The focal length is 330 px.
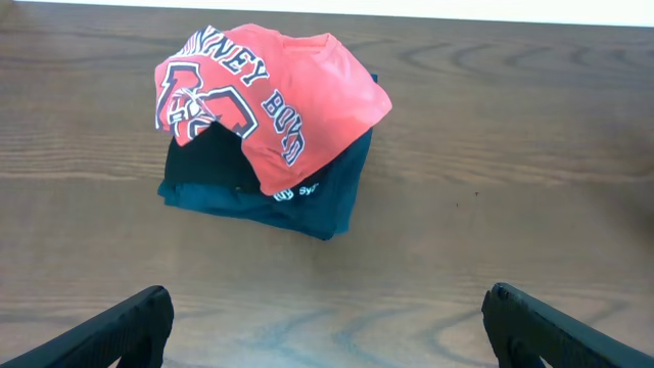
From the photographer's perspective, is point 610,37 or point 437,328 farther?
point 610,37

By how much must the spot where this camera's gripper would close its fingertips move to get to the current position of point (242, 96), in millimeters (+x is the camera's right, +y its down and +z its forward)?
(-93, -129, 263)

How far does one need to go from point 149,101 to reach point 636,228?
0.79 metres

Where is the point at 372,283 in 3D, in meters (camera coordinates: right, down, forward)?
(0.059, 0.135, 0.451)

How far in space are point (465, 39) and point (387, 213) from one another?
39.1 centimetres

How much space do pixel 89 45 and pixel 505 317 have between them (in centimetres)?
72.5

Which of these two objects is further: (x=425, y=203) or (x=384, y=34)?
(x=384, y=34)

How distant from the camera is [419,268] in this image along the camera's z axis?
463 millimetres

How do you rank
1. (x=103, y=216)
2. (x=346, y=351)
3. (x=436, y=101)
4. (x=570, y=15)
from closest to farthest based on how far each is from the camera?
(x=346, y=351)
(x=103, y=216)
(x=436, y=101)
(x=570, y=15)

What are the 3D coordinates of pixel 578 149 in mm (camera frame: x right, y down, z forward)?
(421, -59, 554)

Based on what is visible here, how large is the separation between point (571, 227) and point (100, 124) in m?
0.75

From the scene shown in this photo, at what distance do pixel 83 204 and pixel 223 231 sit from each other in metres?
0.20

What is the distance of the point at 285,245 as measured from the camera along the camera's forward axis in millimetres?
463

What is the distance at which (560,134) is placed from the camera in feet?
1.85

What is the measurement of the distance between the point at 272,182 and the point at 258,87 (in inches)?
4.27

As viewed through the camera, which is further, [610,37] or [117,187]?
[610,37]

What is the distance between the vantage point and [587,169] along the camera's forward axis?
1.777 feet

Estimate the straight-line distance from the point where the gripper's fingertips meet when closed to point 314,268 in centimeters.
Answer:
36.8

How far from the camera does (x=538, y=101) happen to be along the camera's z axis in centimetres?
58.7

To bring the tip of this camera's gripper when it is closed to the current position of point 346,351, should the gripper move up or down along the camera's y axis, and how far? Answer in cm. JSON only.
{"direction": "down", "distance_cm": 17.7}

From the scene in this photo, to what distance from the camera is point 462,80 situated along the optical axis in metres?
0.59

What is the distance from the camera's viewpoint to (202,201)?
0.44m

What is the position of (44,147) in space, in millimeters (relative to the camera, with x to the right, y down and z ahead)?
(-430, -56, 495)

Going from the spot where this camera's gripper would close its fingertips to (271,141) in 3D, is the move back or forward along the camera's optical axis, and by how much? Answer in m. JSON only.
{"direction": "forward", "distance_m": 0.281}

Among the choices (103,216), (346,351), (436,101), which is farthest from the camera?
(436,101)

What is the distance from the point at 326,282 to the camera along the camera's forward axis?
17.64 inches

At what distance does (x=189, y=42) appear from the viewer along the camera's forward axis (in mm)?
379
